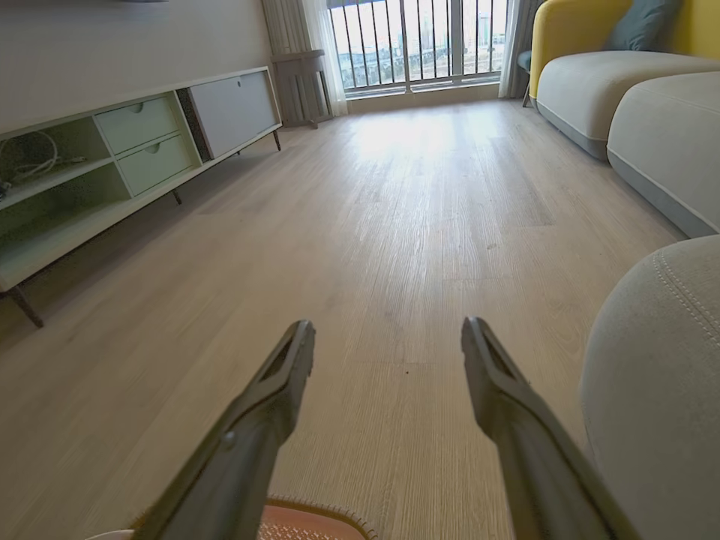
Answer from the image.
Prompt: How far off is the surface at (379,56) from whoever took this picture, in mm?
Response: Somewhere near 3164mm.

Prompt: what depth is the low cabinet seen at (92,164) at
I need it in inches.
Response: Roughly 48.8in from the viewpoint.

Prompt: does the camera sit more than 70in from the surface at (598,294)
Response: no

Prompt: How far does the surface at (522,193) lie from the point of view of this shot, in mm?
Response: It's about 1326mm away.

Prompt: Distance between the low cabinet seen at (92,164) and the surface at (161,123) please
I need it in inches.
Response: Just about 14.4in.

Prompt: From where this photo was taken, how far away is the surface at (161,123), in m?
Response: Roughly 1.502m.

